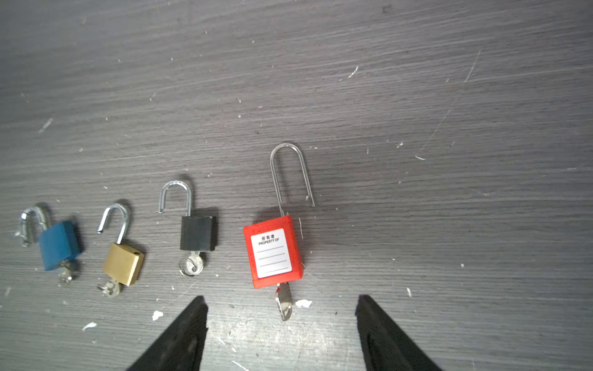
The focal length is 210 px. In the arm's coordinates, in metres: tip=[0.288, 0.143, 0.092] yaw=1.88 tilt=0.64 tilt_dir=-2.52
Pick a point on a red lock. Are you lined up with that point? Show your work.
Red lock: pixel (273, 252)
Going straight down, the gripper lands at: (300, 272)
Offset right in the image ~ -0.020 m
Offset up in the image ~ 0.013 m
Image right, in the arm's axes = (cos(yaw), sin(yaw)) = (cos(1.88), sin(1.88)) = (-0.304, 0.953)
Image up, in the arm's axes = (-sin(yaw), cos(yaw)) = (-0.953, -0.304)
Move = offset right * image right + offset up * image up = -0.020 * (-0.304, 0.953) + 0.013 * (-0.953, -0.304) = (-0.006, -0.023) m
Goal = tip + move = (0.288, 0.143) + (-0.006, -0.023) = (0.282, 0.120) m
Length of the move = sqrt((-0.006)**2 + (-0.023)**2) = 0.024 m
Lined up (within 0.02 m)? 0.024 >= 0.02, so no
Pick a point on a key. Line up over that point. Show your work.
Key: pixel (284, 304)
Going straight down, the gripper lands at: (300, 272)
Offset right in the image ~ -0.015 m
Offset up in the image ~ -0.027 m
Image right, in the arm's axes = (cos(yaw), sin(yaw)) = (cos(1.88), sin(1.88)) = (-0.304, 0.953)
Image up, in the arm's axes = (-sin(yaw), cos(yaw)) = (-0.953, -0.304)
Move = offset right * image right + offset up * image up = -0.015 * (-0.304, 0.953) + (-0.027) * (-0.953, -0.304) = (0.030, -0.006) m
Goal = tip + move = (0.288, 0.143) + (0.030, -0.006) = (0.318, 0.137) m
Length of the move = sqrt(0.030**2 + (-0.006)**2) = 0.031 m
Already lined up (within 0.02 m)? 0.031 >= 0.02, so no
